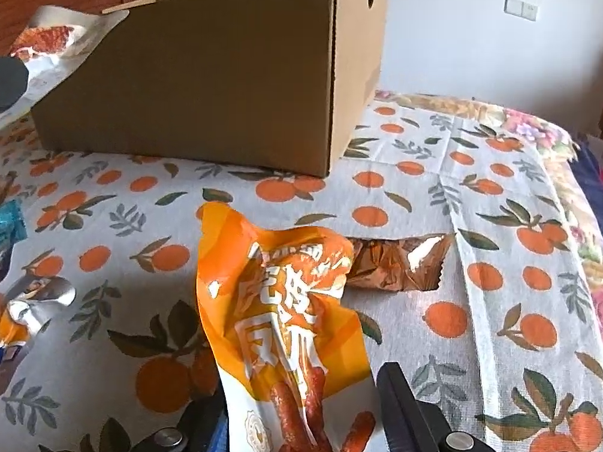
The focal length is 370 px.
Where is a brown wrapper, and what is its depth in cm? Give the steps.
Location: (404, 264)
Edge pixels: (400, 240), (400, 291)
Span in the image = 291 − 240 = 51 px
True span ≈ 2.3 cm
Depth = focal length × true span ÷ span in the image = 370 × 2.3 ÷ 51 = 16.7 cm
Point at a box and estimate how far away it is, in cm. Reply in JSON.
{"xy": [250, 74], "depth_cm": 19.4}
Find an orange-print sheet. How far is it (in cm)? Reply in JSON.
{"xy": [500, 347], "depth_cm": 14.6}
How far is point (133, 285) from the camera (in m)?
0.17
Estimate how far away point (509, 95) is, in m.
1.60
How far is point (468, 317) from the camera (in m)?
0.16
